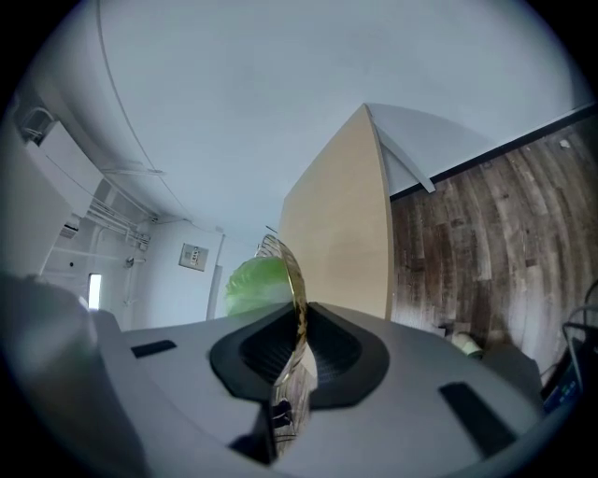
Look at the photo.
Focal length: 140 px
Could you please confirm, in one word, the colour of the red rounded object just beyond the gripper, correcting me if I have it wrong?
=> Green
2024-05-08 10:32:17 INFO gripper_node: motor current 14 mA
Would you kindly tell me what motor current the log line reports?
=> 14 mA
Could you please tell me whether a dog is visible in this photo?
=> No, there is no dog visible in this photo.
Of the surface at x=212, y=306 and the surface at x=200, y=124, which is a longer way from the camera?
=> The more distant is the surface at x=212, y=306.
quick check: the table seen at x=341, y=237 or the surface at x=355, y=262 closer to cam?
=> The surface at x=355, y=262 is nearer.
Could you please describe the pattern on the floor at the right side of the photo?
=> The floor has a wood-plank pattern in mixed brown tones.
